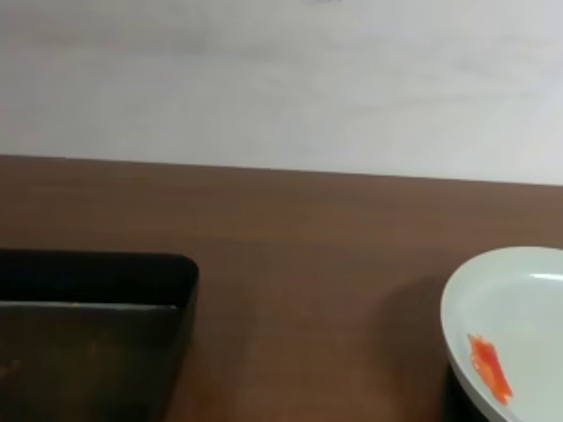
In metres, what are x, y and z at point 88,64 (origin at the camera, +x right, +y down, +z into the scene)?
(-0.184, -0.141, 0.618)

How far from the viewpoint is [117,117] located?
2.092ft

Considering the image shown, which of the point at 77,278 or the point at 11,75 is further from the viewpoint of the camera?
the point at 11,75

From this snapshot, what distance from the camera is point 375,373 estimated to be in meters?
0.352

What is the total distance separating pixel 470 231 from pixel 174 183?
0.939ft

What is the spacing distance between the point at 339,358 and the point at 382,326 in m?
0.045

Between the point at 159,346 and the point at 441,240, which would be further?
the point at 441,240

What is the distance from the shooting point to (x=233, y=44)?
590mm

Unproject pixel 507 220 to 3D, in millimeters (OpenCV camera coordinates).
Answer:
(209, 8, 528)

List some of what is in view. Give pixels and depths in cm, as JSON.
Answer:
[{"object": "wall", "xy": [320, 33], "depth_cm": 57.3}]

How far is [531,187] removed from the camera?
1.950 ft

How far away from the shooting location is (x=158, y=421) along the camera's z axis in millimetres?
314

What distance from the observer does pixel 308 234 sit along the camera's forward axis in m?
0.506

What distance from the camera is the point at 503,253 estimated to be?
15.26 inches

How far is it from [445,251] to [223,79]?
278mm

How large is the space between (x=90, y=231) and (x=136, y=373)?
0.191m

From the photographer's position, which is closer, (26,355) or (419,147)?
(26,355)

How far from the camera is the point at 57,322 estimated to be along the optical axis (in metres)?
0.401
